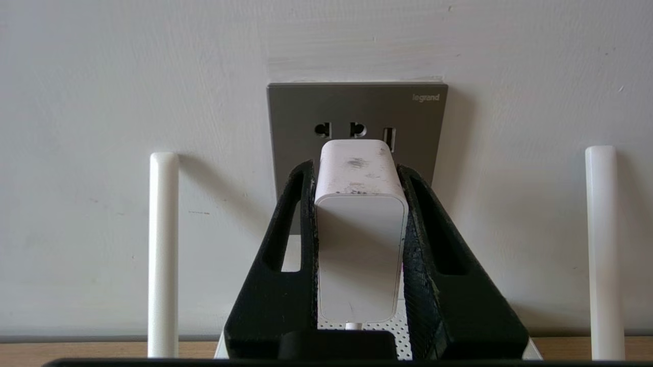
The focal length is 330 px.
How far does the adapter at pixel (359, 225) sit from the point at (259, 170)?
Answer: 0.091 meters
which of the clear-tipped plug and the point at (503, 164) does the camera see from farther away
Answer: No clear-tipped plug visible
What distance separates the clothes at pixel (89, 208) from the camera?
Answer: No clothes visible
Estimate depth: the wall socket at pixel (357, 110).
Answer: 0.158 meters
